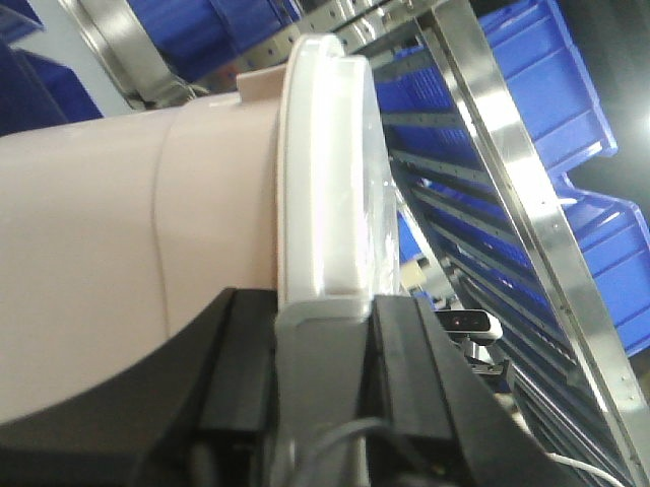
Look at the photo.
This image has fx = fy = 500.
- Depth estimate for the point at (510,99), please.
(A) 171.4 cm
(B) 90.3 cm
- B
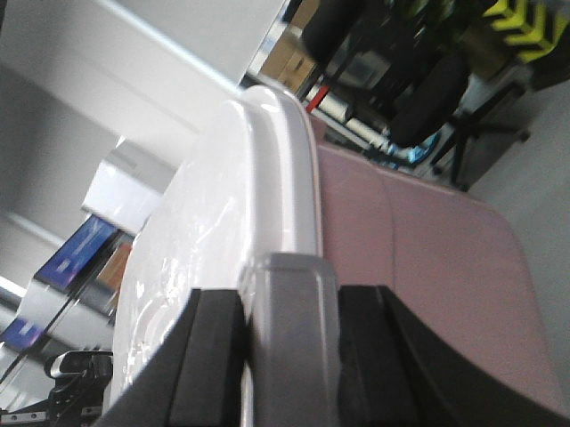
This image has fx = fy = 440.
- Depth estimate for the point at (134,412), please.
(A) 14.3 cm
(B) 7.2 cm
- B
